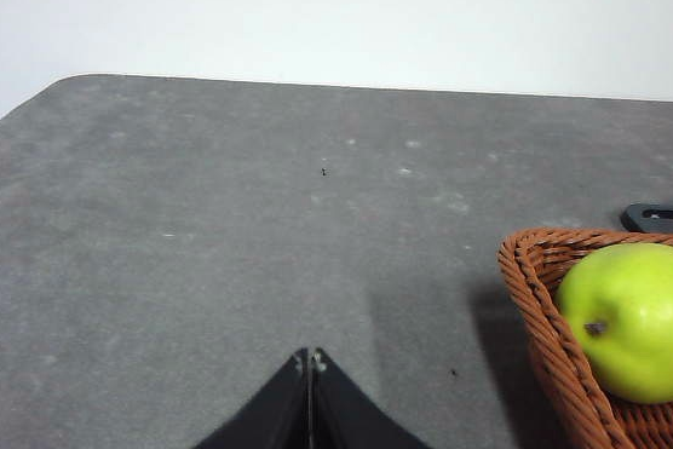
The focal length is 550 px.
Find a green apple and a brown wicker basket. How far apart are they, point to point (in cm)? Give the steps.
Green apple: at (622, 298), depth ≈ 23.4 cm
Brown wicker basket: at (625, 439), depth ≈ 18.9 cm
Gap in the image plane ≈ 5.1 cm
Depth gap = 23.4 - 18.9 = 4.5 cm
Total distance = sqrt(gap in the image plane^2 + depth gap^2) = sqrt(5.1^2 + 4.5^2) = 6.8 cm
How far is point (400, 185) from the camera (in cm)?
49.4
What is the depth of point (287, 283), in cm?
36.2
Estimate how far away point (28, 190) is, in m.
0.454
